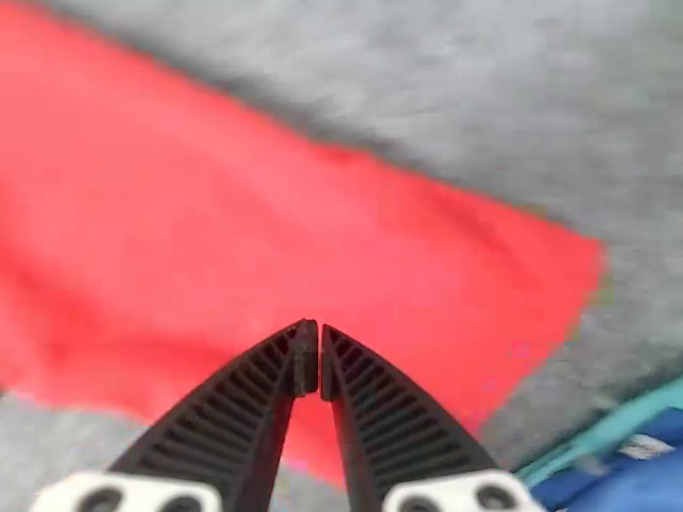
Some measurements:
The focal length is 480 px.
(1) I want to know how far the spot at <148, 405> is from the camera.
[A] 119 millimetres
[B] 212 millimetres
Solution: B
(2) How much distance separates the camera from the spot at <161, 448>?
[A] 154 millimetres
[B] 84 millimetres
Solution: B
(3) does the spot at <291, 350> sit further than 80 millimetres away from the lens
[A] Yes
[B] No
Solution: A
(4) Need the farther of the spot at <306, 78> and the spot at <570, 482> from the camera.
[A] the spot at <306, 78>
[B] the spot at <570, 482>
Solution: B
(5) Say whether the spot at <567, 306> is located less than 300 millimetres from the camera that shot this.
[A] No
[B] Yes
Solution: B
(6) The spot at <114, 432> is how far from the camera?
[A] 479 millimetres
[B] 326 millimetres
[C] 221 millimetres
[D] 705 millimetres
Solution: C
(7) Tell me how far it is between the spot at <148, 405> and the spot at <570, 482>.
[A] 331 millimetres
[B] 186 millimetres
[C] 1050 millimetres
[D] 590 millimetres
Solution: B
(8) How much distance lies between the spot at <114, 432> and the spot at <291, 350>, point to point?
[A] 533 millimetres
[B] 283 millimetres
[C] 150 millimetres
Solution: C
